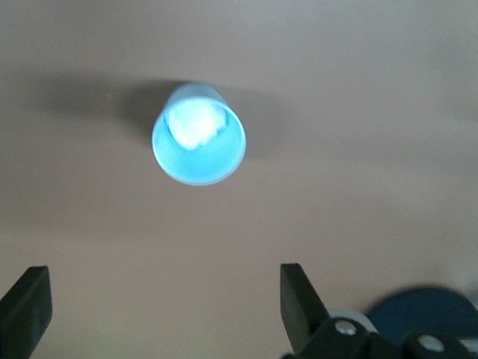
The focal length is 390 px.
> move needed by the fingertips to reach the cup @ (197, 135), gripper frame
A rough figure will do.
The move is 1 inch to the right, 1 inch up and 9 inches forward.
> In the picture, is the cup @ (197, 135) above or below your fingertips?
In the picture, the cup @ (197, 135) is above the fingertips.
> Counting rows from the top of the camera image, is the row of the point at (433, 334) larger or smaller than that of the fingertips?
The row number is larger for the point at (433, 334).
